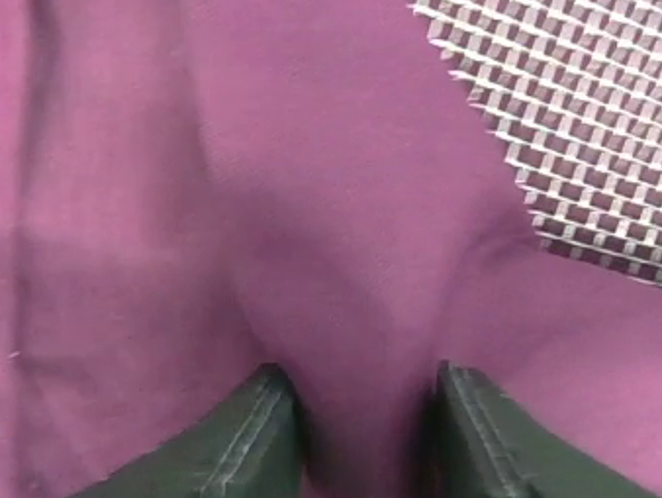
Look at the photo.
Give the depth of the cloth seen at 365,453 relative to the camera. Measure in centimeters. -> 14 centimeters
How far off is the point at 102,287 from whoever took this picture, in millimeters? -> 170 millimeters
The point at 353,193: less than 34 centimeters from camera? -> yes
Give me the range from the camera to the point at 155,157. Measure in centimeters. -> 16 centimeters
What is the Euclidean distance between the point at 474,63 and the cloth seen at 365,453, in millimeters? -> 92 millimeters
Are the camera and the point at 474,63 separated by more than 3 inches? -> yes
